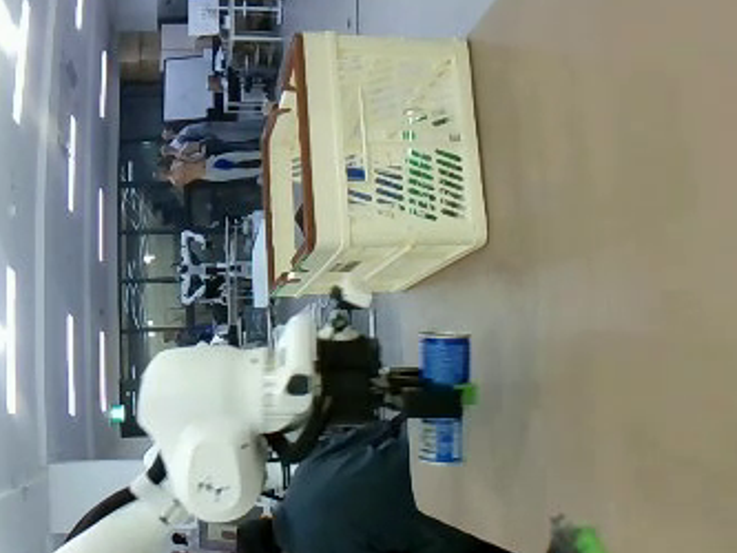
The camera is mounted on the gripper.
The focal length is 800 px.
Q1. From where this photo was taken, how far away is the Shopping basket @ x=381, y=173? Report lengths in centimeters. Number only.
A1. 86

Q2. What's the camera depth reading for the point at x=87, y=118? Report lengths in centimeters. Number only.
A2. 501

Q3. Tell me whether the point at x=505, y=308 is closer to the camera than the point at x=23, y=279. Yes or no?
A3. Yes.

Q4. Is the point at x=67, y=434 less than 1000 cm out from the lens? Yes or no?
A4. Yes.

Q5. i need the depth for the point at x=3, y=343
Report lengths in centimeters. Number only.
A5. 413

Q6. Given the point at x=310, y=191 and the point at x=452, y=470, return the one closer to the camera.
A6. point at x=310, y=191

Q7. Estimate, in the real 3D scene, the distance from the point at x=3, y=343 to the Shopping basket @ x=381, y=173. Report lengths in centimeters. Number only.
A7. 388

